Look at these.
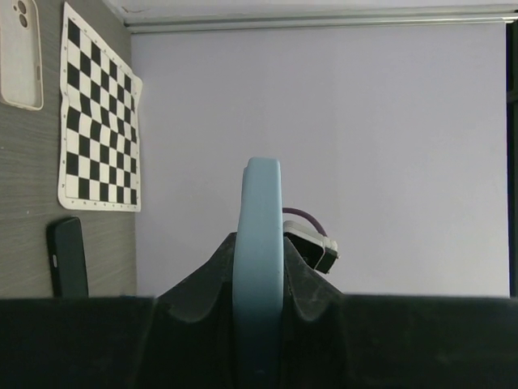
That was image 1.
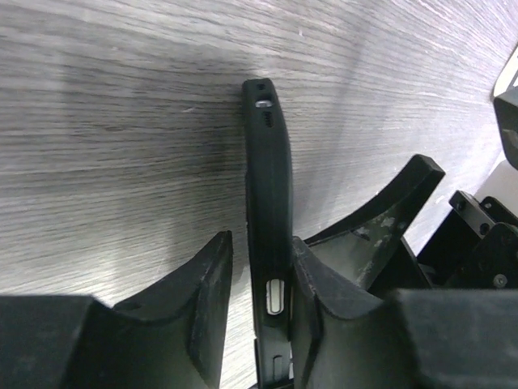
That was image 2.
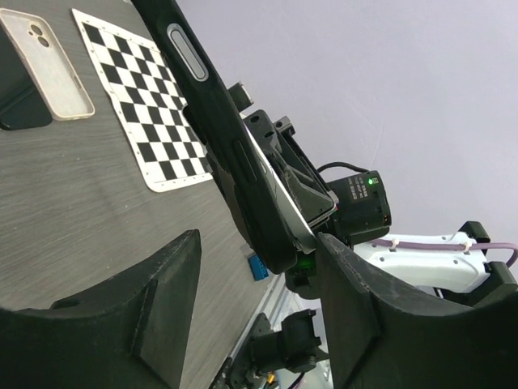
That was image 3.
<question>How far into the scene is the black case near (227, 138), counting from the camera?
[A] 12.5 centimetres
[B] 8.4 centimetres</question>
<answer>A</answer>
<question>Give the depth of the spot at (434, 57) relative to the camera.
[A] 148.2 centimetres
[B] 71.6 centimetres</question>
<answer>B</answer>
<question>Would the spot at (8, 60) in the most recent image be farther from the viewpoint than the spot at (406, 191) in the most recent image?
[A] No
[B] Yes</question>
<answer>A</answer>
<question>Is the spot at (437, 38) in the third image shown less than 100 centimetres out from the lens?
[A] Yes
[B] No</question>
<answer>A</answer>
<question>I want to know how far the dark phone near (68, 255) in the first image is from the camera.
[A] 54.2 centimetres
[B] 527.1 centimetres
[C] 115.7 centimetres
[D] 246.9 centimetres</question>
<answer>A</answer>
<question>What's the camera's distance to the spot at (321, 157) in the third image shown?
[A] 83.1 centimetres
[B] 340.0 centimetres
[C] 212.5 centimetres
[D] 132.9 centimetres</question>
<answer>A</answer>
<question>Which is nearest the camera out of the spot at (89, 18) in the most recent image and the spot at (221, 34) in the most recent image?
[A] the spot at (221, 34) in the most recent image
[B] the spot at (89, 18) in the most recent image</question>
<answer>B</answer>
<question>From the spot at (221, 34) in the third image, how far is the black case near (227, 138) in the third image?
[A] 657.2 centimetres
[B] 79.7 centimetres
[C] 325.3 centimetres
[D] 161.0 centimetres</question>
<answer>B</answer>
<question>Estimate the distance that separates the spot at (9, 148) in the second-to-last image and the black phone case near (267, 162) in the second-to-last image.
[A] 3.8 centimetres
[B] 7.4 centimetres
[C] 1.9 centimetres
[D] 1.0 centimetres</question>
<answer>B</answer>
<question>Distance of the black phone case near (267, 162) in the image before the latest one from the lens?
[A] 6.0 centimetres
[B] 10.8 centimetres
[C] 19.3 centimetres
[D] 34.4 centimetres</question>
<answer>B</answer>
